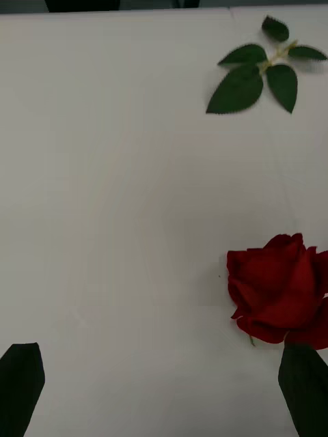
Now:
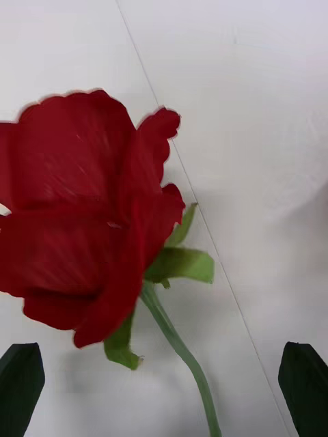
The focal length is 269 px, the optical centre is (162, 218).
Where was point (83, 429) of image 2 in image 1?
[241, 398]
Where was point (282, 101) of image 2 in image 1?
out of view
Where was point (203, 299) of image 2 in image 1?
hidden
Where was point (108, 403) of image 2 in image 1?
[255, 386]
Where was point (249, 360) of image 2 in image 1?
out of view
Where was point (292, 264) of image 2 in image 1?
out of view
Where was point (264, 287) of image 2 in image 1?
out of view
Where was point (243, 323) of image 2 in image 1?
out of view
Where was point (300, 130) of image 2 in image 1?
out of view
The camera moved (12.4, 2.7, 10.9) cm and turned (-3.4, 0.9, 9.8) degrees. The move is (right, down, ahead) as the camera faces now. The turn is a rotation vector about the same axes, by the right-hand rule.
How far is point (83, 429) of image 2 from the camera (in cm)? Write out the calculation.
In image 1: (241, 398)
Lens distortion: too large to triangulate
Depth by eye ≈ 12.4 cm
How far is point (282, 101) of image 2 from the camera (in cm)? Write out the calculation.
In image 1: out of view, so can't triangulate
Depth by eye ≈ 16.8 cm
